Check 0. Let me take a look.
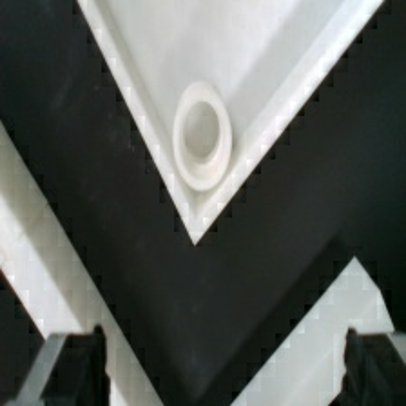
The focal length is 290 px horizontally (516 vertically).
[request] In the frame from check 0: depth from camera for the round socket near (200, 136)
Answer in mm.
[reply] approximately 180 mm
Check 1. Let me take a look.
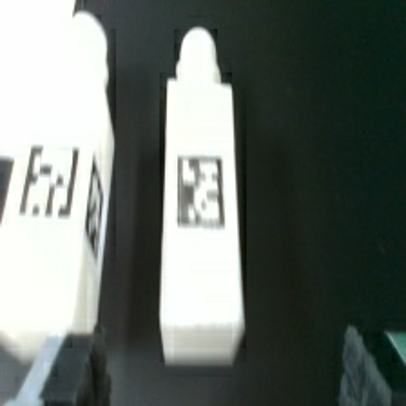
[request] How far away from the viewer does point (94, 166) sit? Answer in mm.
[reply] approximately 123 mm
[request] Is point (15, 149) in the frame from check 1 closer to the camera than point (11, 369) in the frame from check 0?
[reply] yep
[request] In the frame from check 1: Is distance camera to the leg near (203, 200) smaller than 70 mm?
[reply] nope
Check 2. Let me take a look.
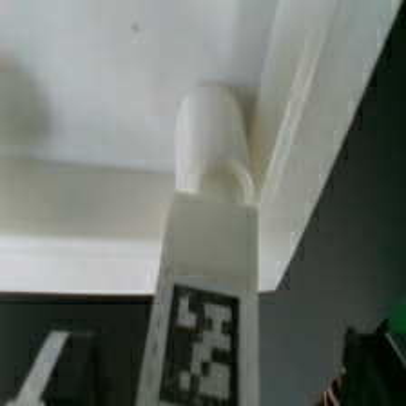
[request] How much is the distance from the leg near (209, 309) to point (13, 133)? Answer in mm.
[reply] approximately 104 mm
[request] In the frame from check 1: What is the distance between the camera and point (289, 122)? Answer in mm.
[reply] approximately 172 mm
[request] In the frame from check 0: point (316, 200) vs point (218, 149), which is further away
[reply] point (316, 200)
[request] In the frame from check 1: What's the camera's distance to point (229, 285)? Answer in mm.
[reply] approximately 107 mm
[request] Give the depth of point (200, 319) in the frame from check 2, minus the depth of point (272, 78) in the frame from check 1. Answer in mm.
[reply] -97 mm
